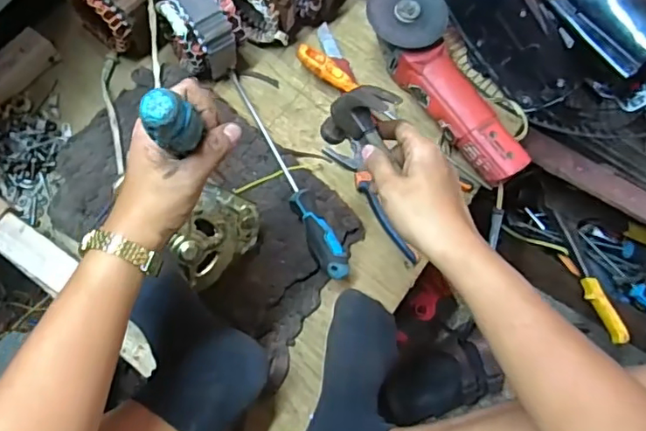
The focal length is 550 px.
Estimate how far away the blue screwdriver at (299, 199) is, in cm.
67.3
